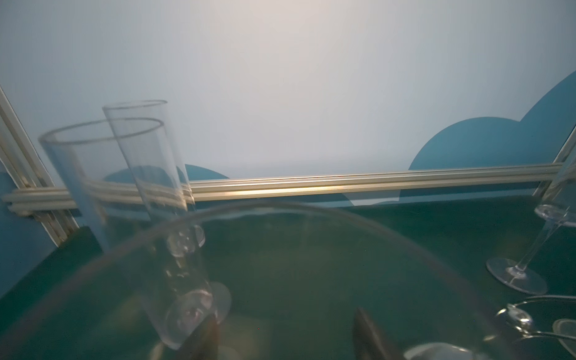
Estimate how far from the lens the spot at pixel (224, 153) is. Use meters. 0.428 meters
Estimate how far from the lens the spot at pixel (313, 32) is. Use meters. 0.369 meters
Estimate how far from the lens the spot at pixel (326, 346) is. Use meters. 0.230 meters
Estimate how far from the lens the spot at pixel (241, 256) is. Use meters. 0.353 meters
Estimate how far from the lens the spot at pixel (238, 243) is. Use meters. 0.382 meters
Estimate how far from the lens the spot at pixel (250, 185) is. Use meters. 0.413 meters
